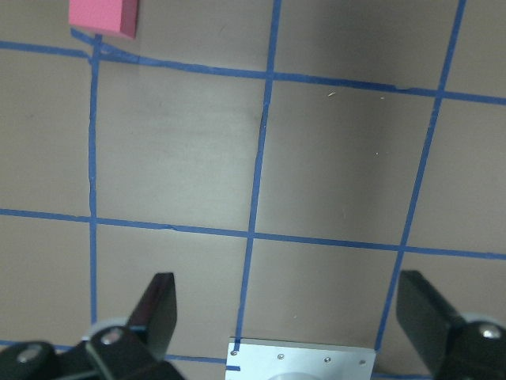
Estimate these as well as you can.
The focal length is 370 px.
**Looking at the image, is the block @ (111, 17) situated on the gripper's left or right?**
Left.

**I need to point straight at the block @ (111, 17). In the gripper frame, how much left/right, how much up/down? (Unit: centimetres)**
Left 18.8 centimetres; up 17.6 centimetres.

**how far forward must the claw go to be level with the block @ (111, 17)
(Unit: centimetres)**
About 30.2 centimetres.

